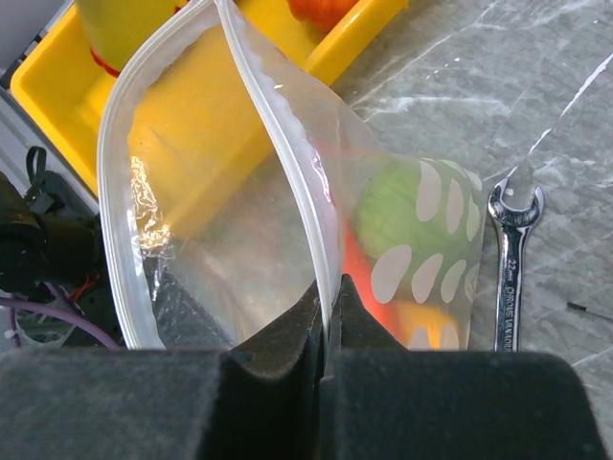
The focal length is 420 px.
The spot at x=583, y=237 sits 301 millimeters from the camera.
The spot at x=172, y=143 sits 187 millimeters from the camera.
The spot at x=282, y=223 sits 386 millimeters from the camera.
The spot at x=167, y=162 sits 189 millimeters from the camera.
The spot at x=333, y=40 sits 325 millimeters from the camera.
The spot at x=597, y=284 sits 294 millimeters from the camera.
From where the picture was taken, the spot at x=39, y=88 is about 444 millimeters away.
